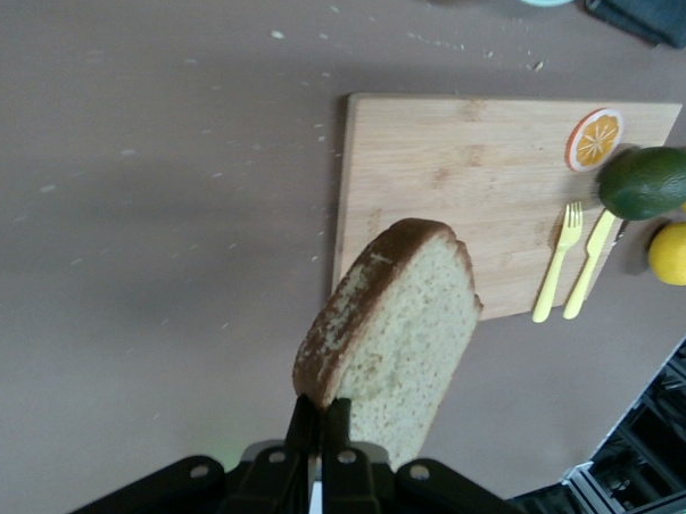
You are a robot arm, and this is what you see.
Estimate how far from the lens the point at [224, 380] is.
About 43.0 cm
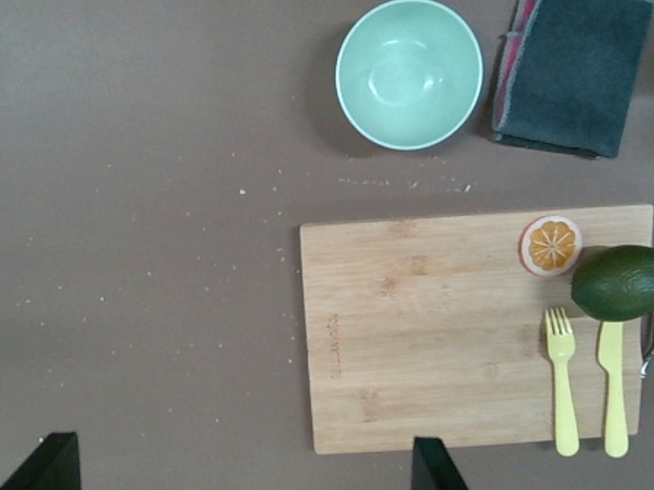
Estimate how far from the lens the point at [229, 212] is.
About 53.5 cm
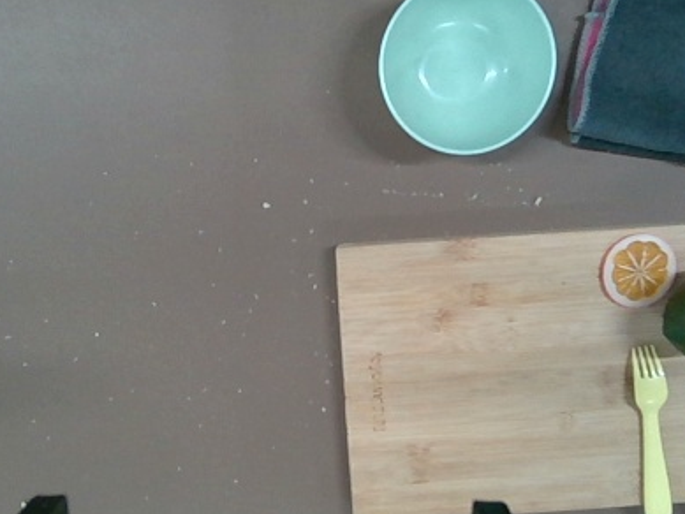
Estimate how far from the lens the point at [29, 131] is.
About 52.3 cm
